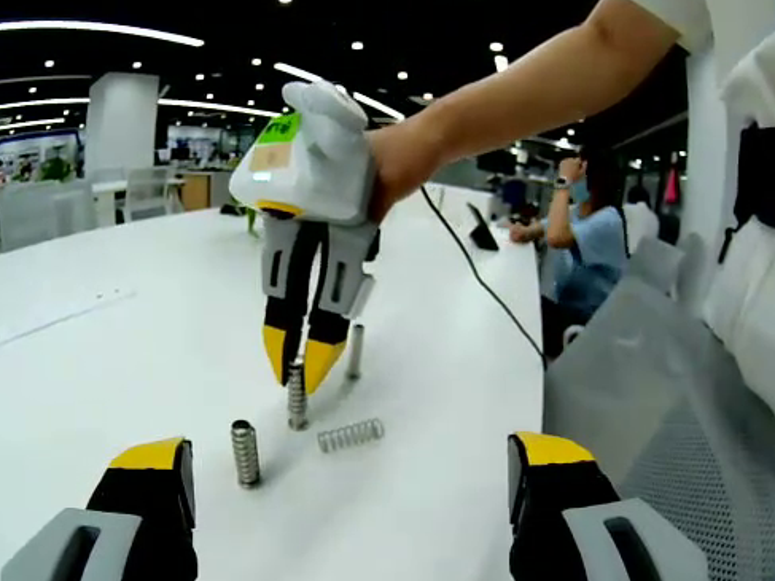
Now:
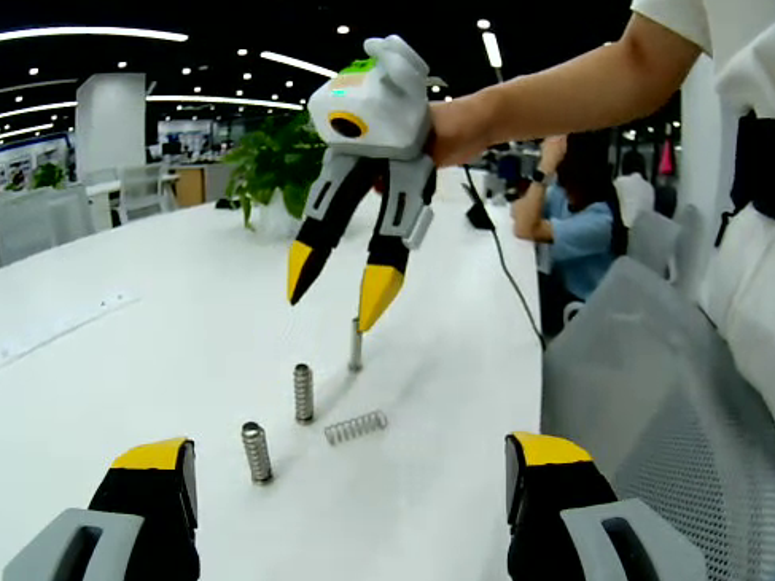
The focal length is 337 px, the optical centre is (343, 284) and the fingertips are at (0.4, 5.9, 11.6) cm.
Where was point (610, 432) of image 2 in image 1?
[612, 448]
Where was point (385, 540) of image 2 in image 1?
[380, 546]
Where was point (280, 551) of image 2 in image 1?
[268, 556]
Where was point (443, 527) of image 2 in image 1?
[437, 538]
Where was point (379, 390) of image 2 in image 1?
[376, 399]
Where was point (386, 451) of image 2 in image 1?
[381, 459]
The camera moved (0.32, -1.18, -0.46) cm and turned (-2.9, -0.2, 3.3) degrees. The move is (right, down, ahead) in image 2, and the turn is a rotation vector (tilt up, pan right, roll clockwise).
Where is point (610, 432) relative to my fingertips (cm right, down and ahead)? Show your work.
Match in image 1: (612, 448)
Lens distortion: too large to triangulate
Estimated depth ≈ 20.0 cm
Right of the camera ≈ 22.9 cm
Down from the camera ≈ 12.7 cm
Offset = (right, down, depth) − fingertips = (22.9, 12.7, 20.0) − (0.4, 5.9, 11.6) = (22.5, 6.8, 8.4) cm
Is that point where the fingertips would close? no
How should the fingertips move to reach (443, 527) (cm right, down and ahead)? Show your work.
Match in image 1: (437, 538)
Lens distortion: too large to triangulate
Estimated depth ≈ 17.8 cm
Right of the camera ≈ 6.8 cm
Down from the camera ≈ 16.5 cm
Offset = (right, down, depth) − fingertips = (6.8, 16.5, 17.8) − (0.4, 5.9, 11.6) = (6.4, 10.6, 6.2) cm
Is that point where the fingertips would close? no
